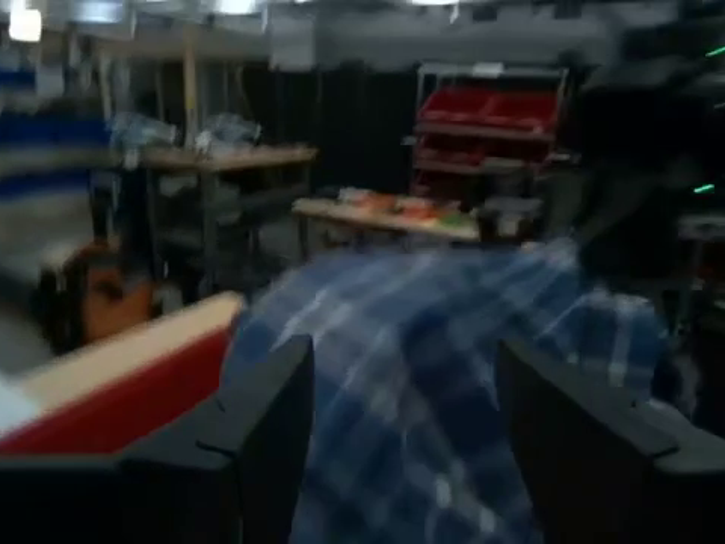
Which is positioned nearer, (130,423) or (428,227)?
(130,423)

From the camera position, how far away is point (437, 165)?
4086mm

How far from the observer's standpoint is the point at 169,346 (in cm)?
111.7

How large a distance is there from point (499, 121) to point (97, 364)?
3.44 meters

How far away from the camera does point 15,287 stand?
3329mm

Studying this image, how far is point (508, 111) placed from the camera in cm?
374.9

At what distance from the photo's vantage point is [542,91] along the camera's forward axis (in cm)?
364.9

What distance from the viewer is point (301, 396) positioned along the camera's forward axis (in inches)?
3.51

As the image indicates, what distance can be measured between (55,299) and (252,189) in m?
1.64

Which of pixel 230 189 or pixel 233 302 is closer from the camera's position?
pixel 233 302

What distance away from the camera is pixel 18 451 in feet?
1.76

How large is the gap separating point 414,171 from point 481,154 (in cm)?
58.9

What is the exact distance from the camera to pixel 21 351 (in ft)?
8.44

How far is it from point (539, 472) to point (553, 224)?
221 millimetres

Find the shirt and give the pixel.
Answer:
(440, 377)

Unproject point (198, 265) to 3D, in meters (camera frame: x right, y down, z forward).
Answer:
(-0.920, -0.038, 2.755)

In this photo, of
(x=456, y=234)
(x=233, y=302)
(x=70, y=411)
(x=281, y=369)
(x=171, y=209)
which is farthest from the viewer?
(x=171, y=209)

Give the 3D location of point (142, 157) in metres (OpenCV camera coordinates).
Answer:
(-1.509, -0.783, 3.365)
